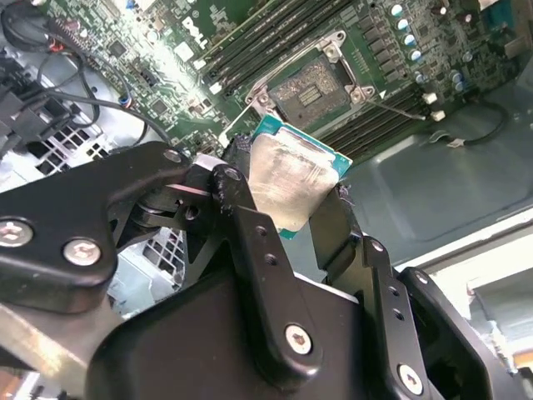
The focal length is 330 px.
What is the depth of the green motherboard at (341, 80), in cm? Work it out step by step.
Real span ≈ 34.1 cm
Edge pixels: (127, 80), (507, 80)
Span in the image = 507 − 127 = 380 px
Distance from the camera = focal length × real span / span in the image = 330 × 34.1 / 380 = 29.6 cm
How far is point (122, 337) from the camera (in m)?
0.06
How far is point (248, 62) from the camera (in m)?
0.28
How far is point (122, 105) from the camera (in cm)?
29.6
